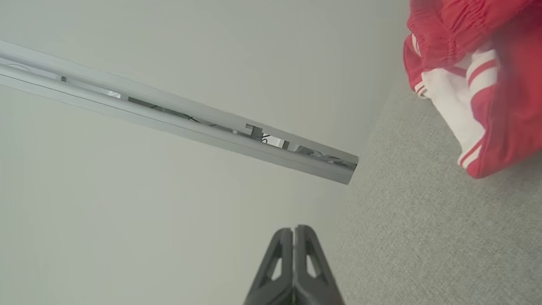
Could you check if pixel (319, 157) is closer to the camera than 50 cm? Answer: No.
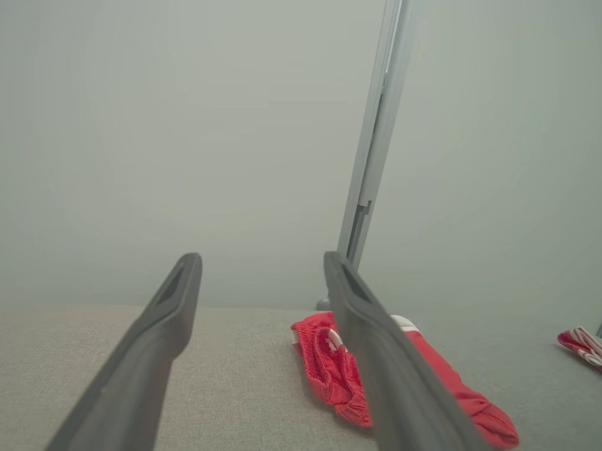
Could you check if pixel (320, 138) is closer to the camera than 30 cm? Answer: No.
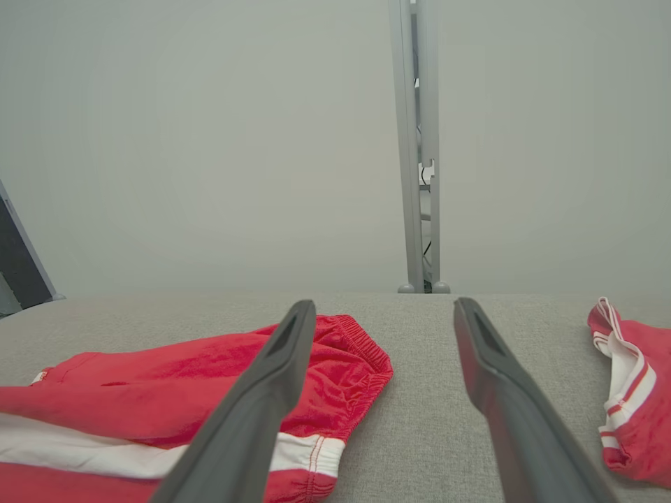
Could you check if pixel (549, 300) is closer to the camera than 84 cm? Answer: Yes.
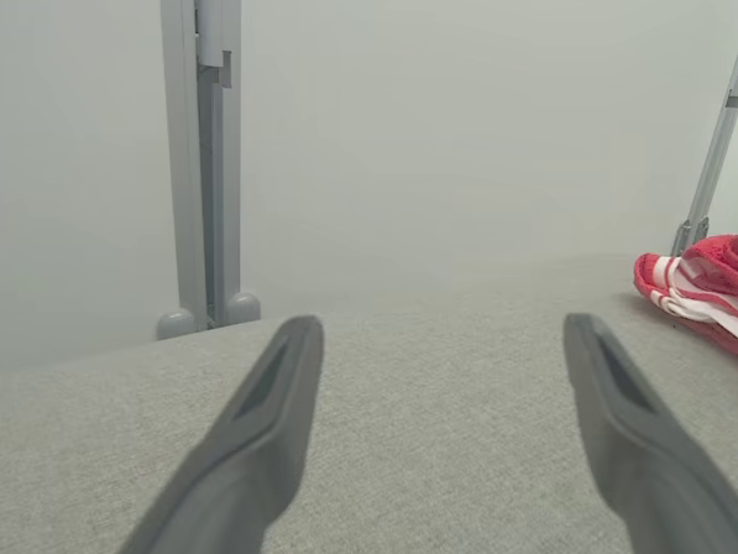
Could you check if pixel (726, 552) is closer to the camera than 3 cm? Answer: No.
